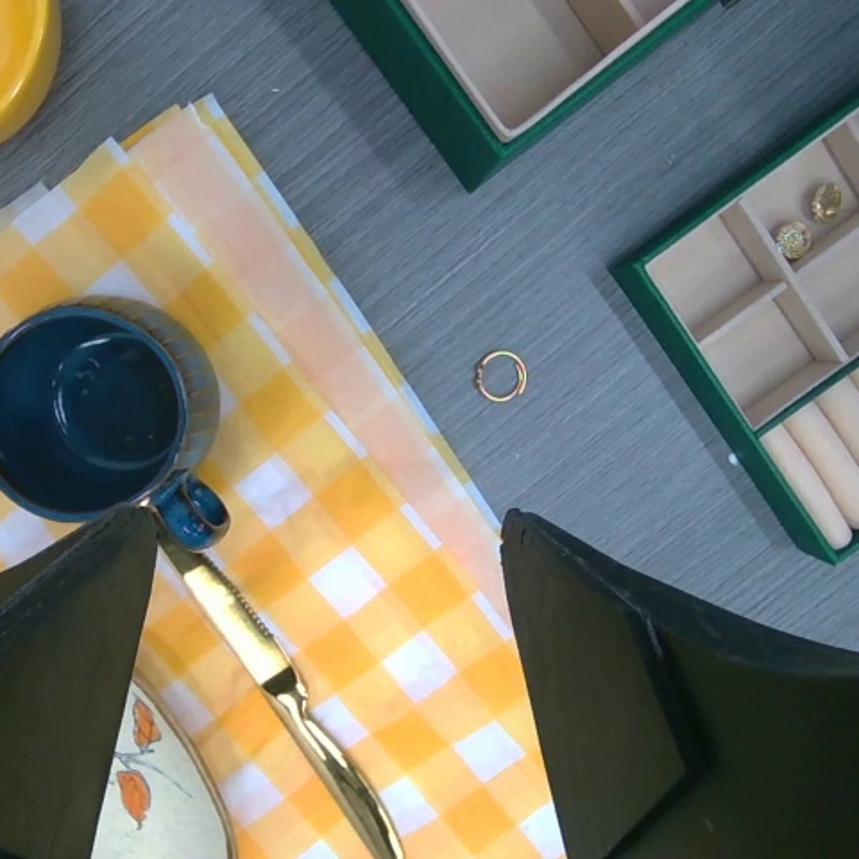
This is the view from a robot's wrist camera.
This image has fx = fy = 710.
A graduated filter darkens the photo progressively toward its bottom edge. Which of the knife at (219, 598) or the dark blue cup at (95, 401) gets darkened more?
Answer: the knife
To separate the knife at (219, 598) from the gripper, is it good advice to move the knife at (219, 598) toward the camera image's right?
Answer: no
To centre the dark blue cup at (95, 401) by extending the frame, which side should I extend, right or left?
Answer: left
